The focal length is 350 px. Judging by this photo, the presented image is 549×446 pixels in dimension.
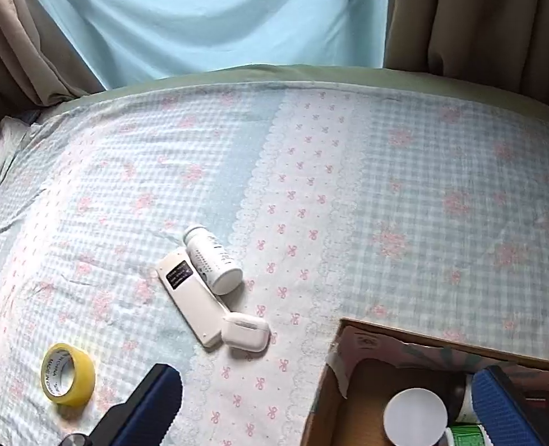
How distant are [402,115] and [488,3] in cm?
32.4

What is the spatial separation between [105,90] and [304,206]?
1190 mm

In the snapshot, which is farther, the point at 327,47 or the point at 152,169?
the point at 327,47

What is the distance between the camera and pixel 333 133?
58.5cm

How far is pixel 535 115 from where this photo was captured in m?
0.522

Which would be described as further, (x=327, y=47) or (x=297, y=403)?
(x=327, y=47)

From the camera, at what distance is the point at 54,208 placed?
0.686 metres

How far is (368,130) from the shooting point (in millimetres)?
572

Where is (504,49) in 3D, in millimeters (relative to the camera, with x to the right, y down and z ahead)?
(466, -399, 547)

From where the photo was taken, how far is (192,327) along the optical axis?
0.444 meters

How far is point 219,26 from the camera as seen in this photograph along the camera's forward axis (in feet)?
3.008

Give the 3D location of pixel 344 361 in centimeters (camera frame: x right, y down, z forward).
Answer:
(7.0, 14.0, 32.5)

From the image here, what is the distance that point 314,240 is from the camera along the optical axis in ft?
1.566

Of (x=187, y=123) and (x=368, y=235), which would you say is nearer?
(x=368, y=235)

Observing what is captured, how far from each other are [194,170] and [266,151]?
0.438 ft

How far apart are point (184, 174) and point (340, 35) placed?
60.6 centimetres

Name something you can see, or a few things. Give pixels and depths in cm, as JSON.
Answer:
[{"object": "bed", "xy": [381, 202], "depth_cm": 48.7}, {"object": "box", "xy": [319, 427], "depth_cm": 28.1}]

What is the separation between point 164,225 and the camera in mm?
563
